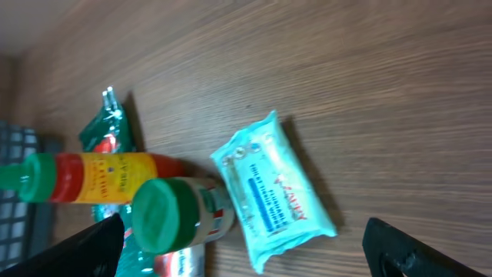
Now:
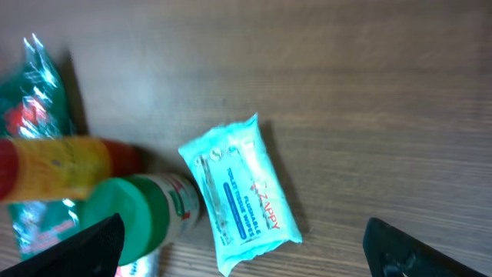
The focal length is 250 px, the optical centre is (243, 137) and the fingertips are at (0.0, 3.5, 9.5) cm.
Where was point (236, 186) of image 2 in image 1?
[261, 181]
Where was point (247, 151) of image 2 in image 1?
[269, 146]
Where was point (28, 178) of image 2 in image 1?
[91, 183]
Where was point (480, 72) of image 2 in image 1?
out of view
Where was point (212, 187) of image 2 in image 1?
[238, 183]
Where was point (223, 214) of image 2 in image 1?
[249, 208]
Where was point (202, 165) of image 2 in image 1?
[228, 164]
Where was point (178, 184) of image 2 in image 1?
[211, 185]
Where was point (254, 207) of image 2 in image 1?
[279, 199]
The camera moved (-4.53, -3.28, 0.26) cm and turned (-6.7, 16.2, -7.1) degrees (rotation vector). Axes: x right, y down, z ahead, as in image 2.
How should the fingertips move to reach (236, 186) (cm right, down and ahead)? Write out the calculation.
Match in image 1: (261, 181)
Lens distortion: small
Without the rotation = (261, 181) rotated by (6.7, -16.2, 7.1) degrees = (186, 149)
Disparity in x = 186 - 236 = -50 px
Pixels from centre = 186 - 243 = -57 px
Depth = (focal length * move right - pixels from centre * move ahead) / disparity = (250 * (-4.53) - (-57) * 0.26) / (-50) = (-1132.5 - (-14.82)) / (-50) = -1117.68 / (-50) = 22.4 cm
Right of the camera = (x - centre x) * depth / focal length = (236 - 243) * 22.4 / 250 = -0.6 cm
Down from the camera = (y - centre y) * depth / focal length = (186 - 137) * 22.4 / 250 = 4.4 cm
From the fingertips = (right, down, depth) - fingertips = (-0.6, 4.4, 22.4) - (0.0, 3.5, 9.5) = (-0.6, 0.9, 12.9) cm
Is that point where the fingertips would close? no
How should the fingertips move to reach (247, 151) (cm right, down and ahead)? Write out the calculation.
Match in image 1: (269, 146)
Lens distortion: small
Without the rotation = (269, 146) rotated by (6.7, -16.2, 7.1) degrees = (198, 115)
Disparity in x = 198 - 247 = -49 px
Pixels from centre = 198 - 243 = -45 px
Depth = (focal length * move right - pixels from centre * move ahead) / disparity = (250 * (-4.53) - (-45) * 0.26) / (-49) = (-1132.5 - (-11.7)) / (-49) = -1120.8 / (-49) = 22.9 cm
Right of the camera = (x - centre x) * depth / focal length = (247 - 243) * 22.9 / 250 = 0.4 cm
Down from the camera = (y - centre y) * depth / focal length = (151 - 137) * 22.9 / 250 = 1.3 cm
From the fingertips = (right, down, depth) - fingertips = (0.4, 1.3, 22.9) - (0.0, 3.5, 9.5) = (0.4, -2.2, 13.4) cm
Is that point where the fingertips would close? no
